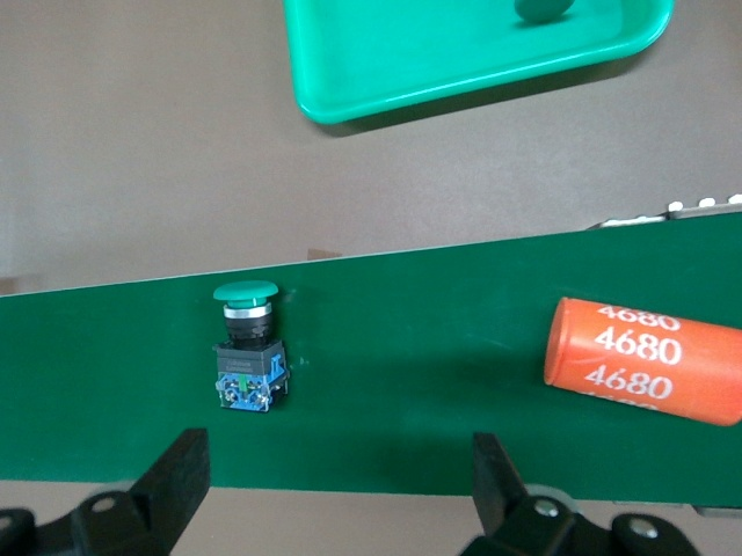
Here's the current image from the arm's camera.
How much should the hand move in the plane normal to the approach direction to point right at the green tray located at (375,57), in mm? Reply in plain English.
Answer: To center the green tray located at (375,57) on the tool axis, the gripper moves 14 mm to the right and 209 mm up.
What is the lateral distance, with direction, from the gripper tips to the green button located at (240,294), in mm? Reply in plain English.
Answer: Seen from the wrist camera, the green button located at (240,294) is offset from the fingertips by 71 mm to the left.
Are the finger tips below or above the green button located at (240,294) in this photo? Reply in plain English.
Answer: In the photo, the finger tips are below the green button located at (240,294).
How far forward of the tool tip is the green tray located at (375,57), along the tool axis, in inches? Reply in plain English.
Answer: To be level with the green tray located at (375,57), the gripper must still advance 8.1 in.
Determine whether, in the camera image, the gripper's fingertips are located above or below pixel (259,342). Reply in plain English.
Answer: In the camera image, the gripper's fingertips are below pixel (259,342).
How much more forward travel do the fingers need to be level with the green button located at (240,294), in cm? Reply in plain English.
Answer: Along the tool axis, the green button located at (240,294) sits beyond the tool tip by 12.0 cm.
